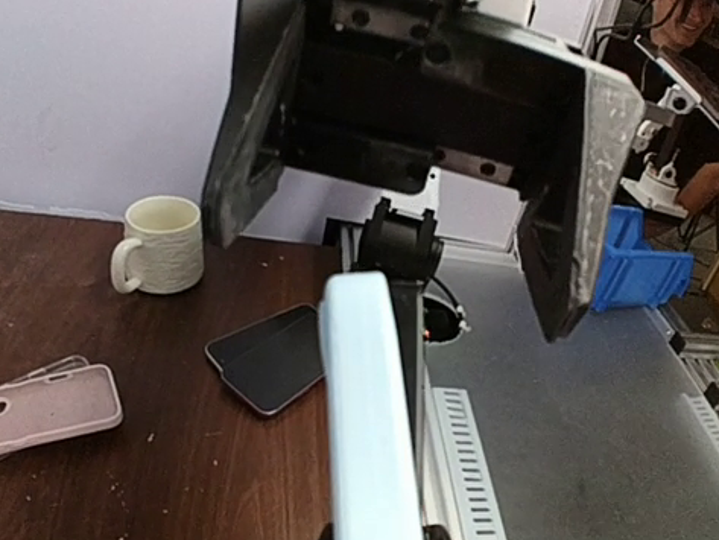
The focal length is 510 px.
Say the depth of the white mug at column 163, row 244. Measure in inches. Roughly 21.5 inches
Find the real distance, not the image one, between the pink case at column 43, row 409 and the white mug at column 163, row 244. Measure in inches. Roughly 8.9 inches
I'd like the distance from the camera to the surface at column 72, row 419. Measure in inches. Roughly 15.4 inches
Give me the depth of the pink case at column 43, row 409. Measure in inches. Roughly 15.5 inches
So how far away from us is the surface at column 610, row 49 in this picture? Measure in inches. Roughly 24.9 inches
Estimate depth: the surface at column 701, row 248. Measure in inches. Roughly 122.1 inches
